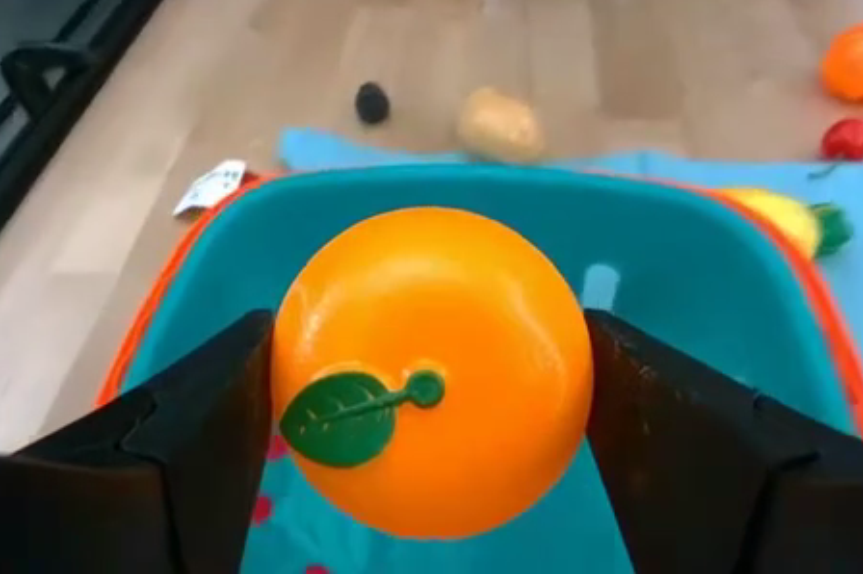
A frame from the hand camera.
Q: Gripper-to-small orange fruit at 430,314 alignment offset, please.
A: 0.2 cm left, 1.5 cm up
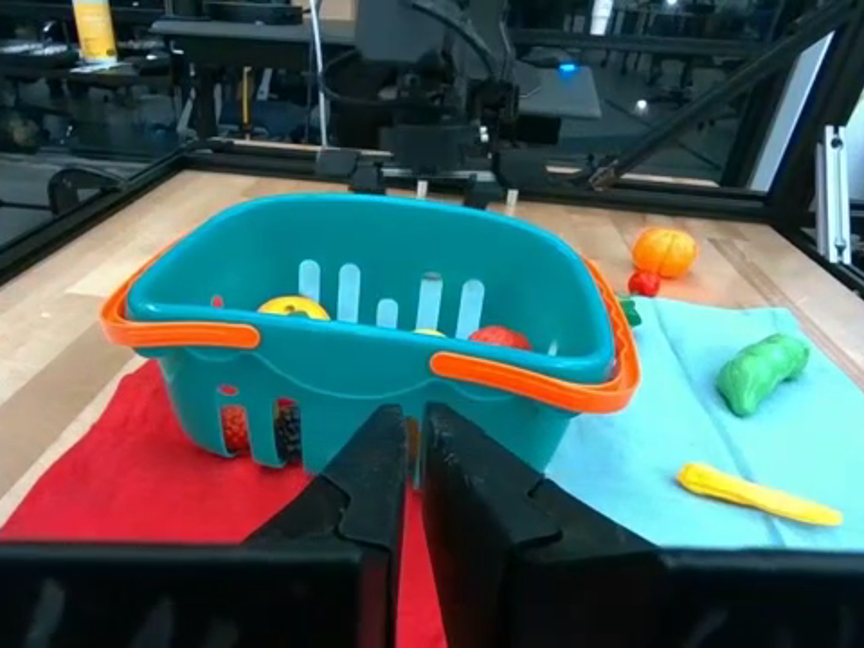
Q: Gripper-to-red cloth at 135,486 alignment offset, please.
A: 12.0 cm left, 11.3 cm down
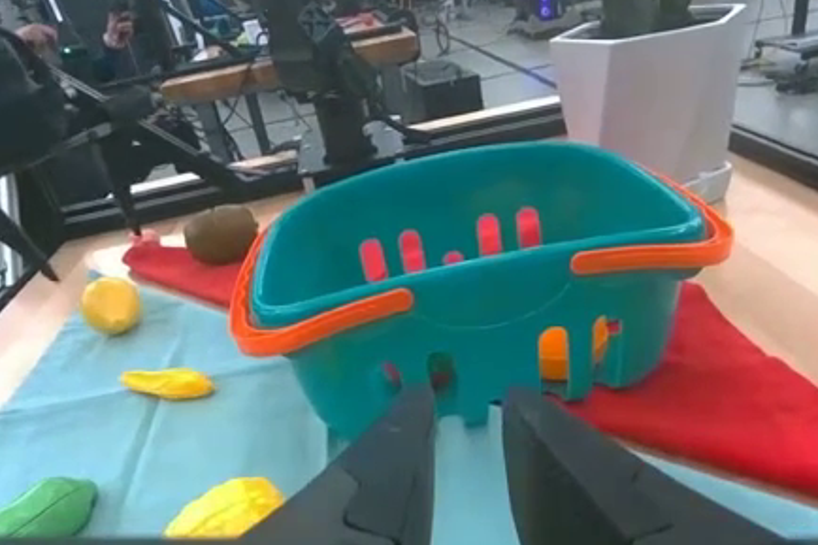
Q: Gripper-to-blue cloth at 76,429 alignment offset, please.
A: 22.7 cm left, 14.9 cm down
